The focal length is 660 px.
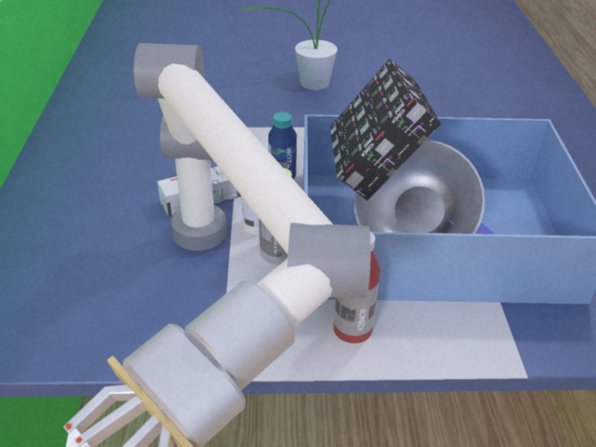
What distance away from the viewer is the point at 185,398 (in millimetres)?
481

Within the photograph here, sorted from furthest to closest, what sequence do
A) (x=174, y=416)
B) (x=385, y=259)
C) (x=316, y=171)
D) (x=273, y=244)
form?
(x=316, y=171)
(x=273, y=244)
(x=385, y=259)
(x=174, y=416)

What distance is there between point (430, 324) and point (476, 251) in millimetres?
116

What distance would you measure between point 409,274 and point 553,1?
1007mm

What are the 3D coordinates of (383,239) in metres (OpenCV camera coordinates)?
(0.110, 0.021, 0.849)

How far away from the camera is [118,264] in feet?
3.176

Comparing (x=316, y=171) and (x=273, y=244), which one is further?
(x=316, y=171)

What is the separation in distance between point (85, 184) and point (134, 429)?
661mm

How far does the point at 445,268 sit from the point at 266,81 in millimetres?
707

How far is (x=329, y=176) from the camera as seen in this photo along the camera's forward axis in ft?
3.757

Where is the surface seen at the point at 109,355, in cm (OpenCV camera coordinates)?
(-24.0, 16.8, 83.7)

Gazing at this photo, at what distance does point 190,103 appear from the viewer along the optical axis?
0.702 metres

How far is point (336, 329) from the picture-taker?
2.828ft

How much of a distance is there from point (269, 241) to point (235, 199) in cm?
17.2

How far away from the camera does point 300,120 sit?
1.299 m

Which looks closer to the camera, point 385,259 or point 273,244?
point 385,259

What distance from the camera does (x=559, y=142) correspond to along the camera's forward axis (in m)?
1.025

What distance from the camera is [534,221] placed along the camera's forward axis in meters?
1.057

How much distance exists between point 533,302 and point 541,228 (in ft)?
0.561

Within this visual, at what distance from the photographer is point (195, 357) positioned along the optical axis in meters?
0.501

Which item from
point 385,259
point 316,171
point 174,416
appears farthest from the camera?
point 316,171

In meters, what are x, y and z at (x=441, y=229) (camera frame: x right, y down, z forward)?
(0.215, 0.008, 0.991)
